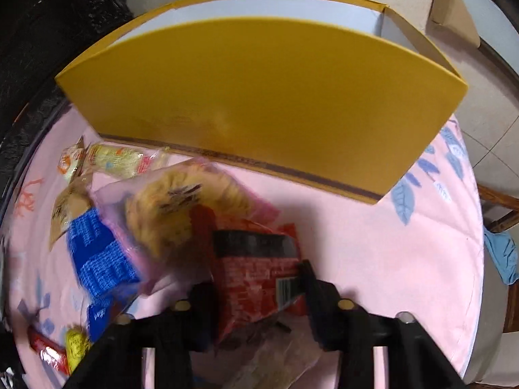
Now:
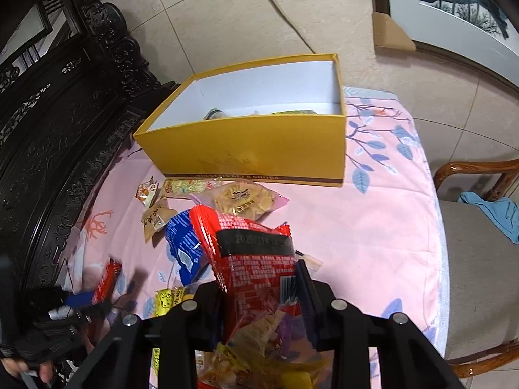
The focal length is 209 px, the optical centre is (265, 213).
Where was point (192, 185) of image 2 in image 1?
[120, 157]
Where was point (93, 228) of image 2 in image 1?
[21, 203]
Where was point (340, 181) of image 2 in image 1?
[378, 196]
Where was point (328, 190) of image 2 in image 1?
[353, 207]
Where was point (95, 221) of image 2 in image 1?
[24, 193]
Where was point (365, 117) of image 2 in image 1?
hidden
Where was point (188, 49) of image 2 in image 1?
out of view
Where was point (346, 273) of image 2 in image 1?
hidden
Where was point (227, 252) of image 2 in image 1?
on the gripper
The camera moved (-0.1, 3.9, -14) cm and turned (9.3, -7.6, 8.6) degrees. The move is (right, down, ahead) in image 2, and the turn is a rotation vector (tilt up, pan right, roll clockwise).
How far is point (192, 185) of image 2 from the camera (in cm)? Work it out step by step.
In image 1: (120, 157)
Lens distortion: too large to triangulate
Depth by eye: about 31.7 cm
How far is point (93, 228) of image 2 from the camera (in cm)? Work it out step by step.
In image 1: (21, 203)
Lens distortion: too large to triangulate
Depth by eye: about 34.5 cm
